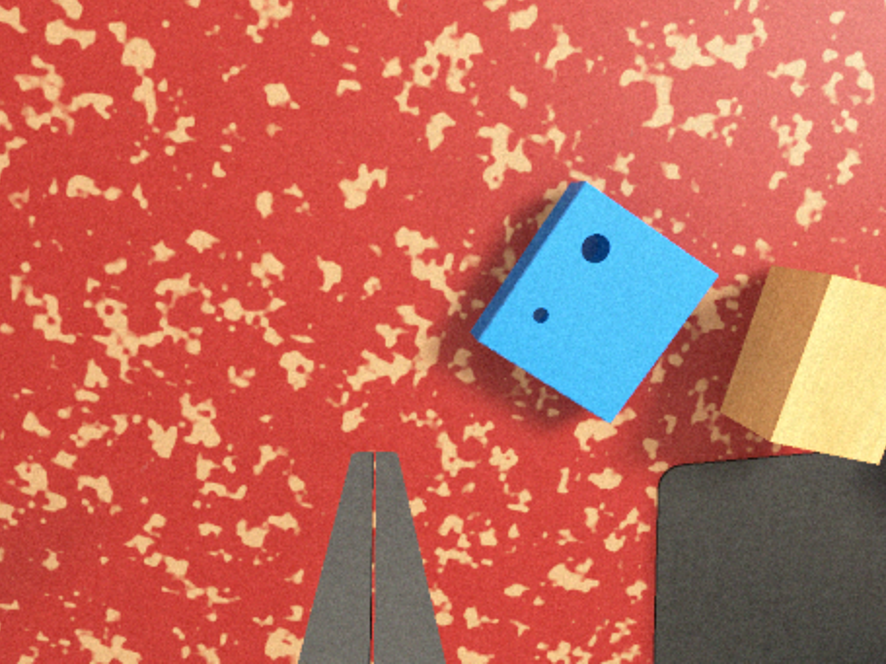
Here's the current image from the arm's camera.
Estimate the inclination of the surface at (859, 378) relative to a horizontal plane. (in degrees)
0 degrees.
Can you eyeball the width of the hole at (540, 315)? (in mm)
5 millimeters.
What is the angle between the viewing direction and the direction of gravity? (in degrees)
15 degrees.
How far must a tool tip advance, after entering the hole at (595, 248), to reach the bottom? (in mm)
10 millimeters.
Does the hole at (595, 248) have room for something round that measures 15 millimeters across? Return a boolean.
False
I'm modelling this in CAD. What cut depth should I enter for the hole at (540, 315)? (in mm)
5 millimeters.
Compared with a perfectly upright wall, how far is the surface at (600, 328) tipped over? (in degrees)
90 degrees.
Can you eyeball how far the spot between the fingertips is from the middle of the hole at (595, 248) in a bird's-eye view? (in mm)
84 millimeters.
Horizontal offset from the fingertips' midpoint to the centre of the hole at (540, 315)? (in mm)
59 millimeters.
